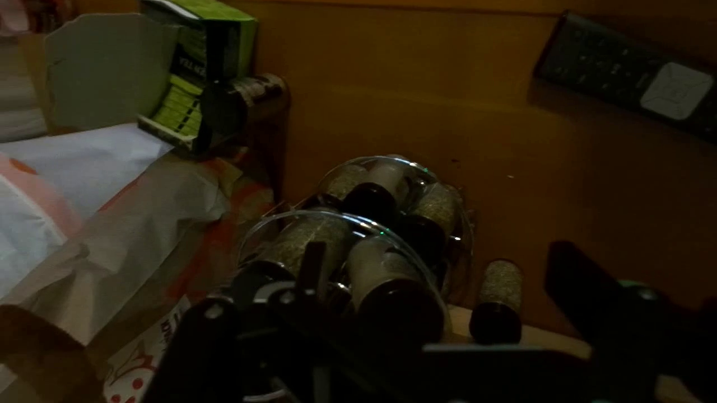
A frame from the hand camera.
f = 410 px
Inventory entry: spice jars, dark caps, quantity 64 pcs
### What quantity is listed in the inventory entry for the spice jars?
The entry lists 64 pcs.

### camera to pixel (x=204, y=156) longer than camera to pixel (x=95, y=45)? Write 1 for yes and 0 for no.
1

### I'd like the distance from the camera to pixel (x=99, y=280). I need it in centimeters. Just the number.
27.9

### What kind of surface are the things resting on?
They are on a brown surface that looks like wood.

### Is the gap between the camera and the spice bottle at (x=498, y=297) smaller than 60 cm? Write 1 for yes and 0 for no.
1

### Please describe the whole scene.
In a dimly lit view, several small jars with dark caps sit in a clear round holder, with another jar lying beside it. A dark remote control is at the upper right, and a green box and crumpled bags are on the left. Dark parts of the gripper show along the bottom.

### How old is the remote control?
Can't tell from the photo.

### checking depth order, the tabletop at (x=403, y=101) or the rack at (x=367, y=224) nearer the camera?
rack

